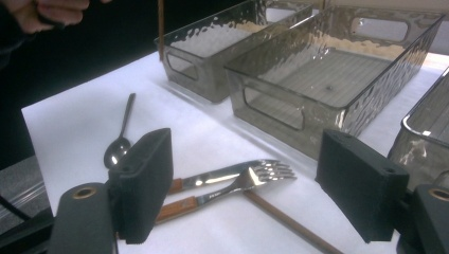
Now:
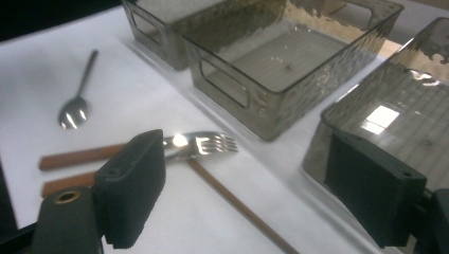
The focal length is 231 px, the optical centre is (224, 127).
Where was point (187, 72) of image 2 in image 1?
[227, 103]
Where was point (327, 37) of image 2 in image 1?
[361, 56]
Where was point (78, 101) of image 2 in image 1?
[122, 141]
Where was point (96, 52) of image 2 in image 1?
[134, 95]
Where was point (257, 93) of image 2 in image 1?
[315, 112]
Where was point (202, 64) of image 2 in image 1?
[246, 91]
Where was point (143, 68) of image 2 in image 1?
[180, 104]
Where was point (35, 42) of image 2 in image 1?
[78, 93]
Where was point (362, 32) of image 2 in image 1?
[400, 46]
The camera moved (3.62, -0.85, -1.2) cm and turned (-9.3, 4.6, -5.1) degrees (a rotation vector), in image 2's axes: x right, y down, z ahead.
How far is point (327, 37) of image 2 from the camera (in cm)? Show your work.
In image 1: (361, 56)
Lens distortion: small
Without the rotation = (361, 56) rotated by (9.3, -4.6, 5.1) degrees = (352, 29)
Shift in x = 352 − 327 = 25 px
Pixels from centre = 352 − 224 = 128 px
Depth = (focal length × move right − pixels from centre × move ahead) ÷ shift = (231 × 3.62 − 128 × (-1.2)) ÷ 25 = (836.22 − (-153.6)) ÷ 25 = 989.82 ÷ 25 = 39.6 cm
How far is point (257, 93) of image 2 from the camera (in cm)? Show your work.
In image 1: (315, 112)
Lens distortion: small
Without the rotation = (315, 112) rotated by (9.3, -4.6, 5.1) degrees = (298, 82)
Shift in x = 298 − 257 = 41 px
Pixels from centre = 298 − 224 = 74 px
Depth = (focal length × move right − pixels from centre × move ahead) ÷ shift = (231 × 3.62 − 74 × (-1.2)) ÷ 41 = (836.22 − (-88.8)) ÷ 41 = 925.02 ÷ 41 = 22.6 cm
